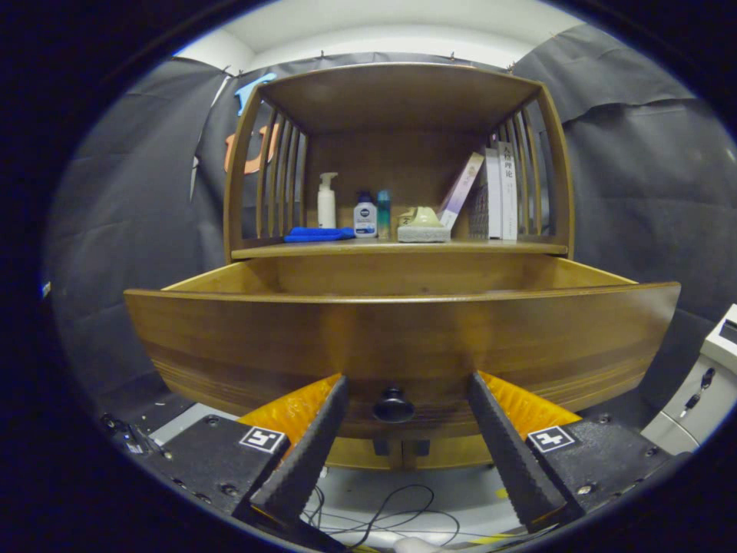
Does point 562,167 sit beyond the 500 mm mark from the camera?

Nope

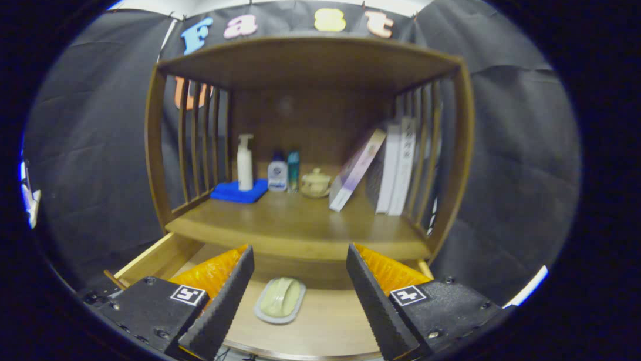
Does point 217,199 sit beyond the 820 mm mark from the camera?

Nope

